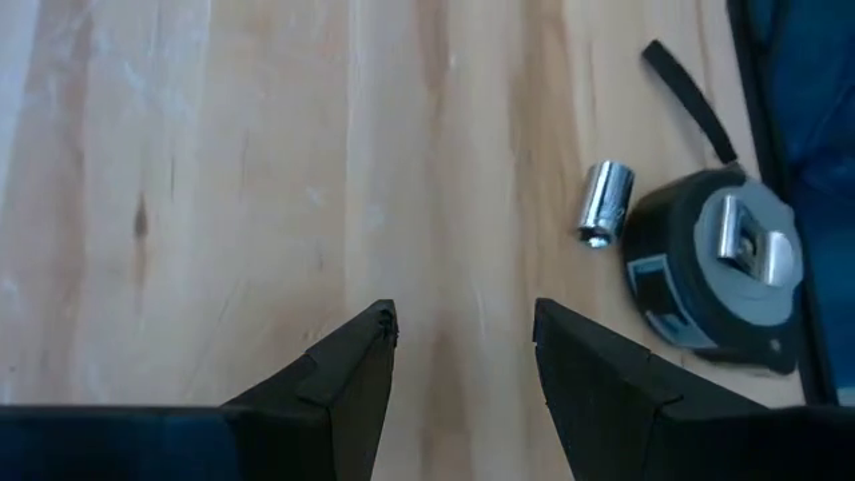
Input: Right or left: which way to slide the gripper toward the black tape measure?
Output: Right.
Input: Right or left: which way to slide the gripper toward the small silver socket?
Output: Right.
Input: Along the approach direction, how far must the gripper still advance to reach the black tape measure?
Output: Approx. 1.1 inches.
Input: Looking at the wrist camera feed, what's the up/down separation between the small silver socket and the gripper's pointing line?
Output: Up 0.7 inches.
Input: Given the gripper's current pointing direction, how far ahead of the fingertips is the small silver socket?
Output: Approx. 2.0 inches.
